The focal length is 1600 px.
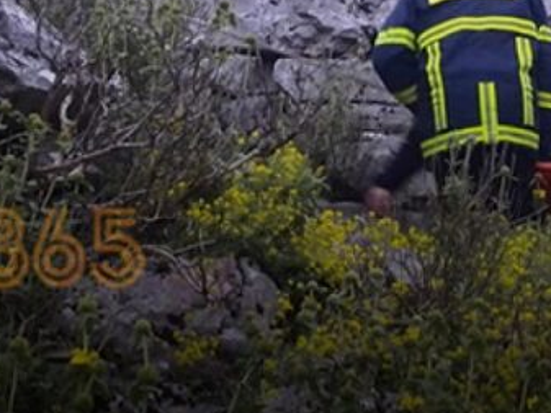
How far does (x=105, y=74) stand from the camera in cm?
535

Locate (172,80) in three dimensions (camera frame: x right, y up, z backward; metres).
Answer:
(-0.34, 0.41, -5.29)

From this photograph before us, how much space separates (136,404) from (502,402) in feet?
2.32

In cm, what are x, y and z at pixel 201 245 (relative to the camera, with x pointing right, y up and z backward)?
(-21, -11, -461)

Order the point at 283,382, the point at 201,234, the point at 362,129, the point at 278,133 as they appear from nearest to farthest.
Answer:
the point at 283,382 < the point at 201,234 < the point at 278,133 < the point at 362,129

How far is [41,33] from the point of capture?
6187 millimetres

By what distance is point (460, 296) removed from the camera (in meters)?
3.96

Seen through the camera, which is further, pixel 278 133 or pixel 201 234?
pixel 278 133

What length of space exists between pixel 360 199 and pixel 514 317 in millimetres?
3363

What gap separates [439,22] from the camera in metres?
6.62

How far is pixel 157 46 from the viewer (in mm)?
5539

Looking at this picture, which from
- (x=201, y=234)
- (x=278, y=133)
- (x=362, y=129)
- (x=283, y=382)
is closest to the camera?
(x=283, y=382)

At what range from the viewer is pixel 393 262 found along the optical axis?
451 centimetres

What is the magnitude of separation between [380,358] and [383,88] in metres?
4.59

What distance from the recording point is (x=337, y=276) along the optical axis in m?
4.59

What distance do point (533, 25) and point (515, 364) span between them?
350 centimetres

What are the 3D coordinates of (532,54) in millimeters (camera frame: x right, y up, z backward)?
(1053, 626, -6506)

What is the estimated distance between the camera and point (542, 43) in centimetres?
654

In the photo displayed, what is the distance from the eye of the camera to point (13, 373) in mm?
3203

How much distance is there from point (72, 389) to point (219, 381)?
0.64 meters

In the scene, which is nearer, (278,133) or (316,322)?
(316,322)

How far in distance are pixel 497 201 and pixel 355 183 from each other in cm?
224

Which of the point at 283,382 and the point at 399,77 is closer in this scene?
the point at 283,382
